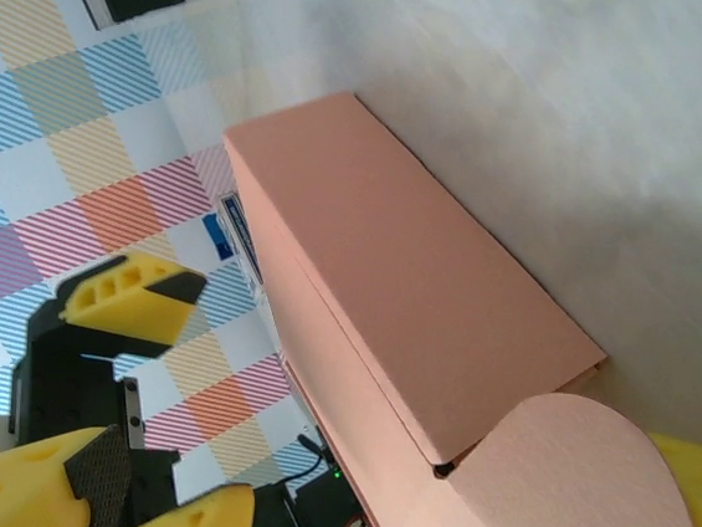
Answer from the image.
- dist the spot at pixel 246,507 to the spot at pixel 579,378, in centimeters?
- 12.5 centimeters.
- At what distance from the camera does the spot at pixel 420,282 appear, in centimeters?
- 10.4 centimeters.
- the spot at pixel 246,507 vs the spot at pixel 564,342, which is further away
- The spot at pixel 246,507.
- What's the range from the camera to the spot at pixel 516,19, in centimeters?
- 8.3 centimeters.
